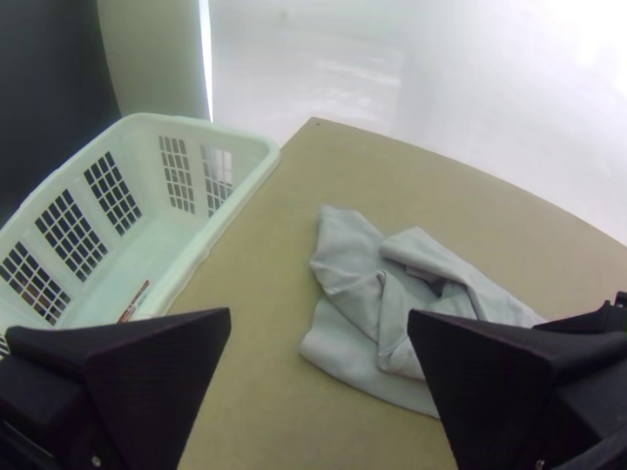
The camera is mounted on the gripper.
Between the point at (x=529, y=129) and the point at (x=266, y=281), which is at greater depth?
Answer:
The point at (x=529, y=129)
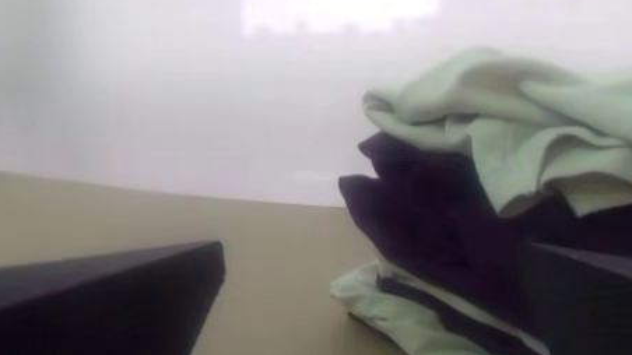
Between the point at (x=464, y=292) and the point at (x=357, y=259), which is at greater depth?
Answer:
The point at (x=357, y=259)
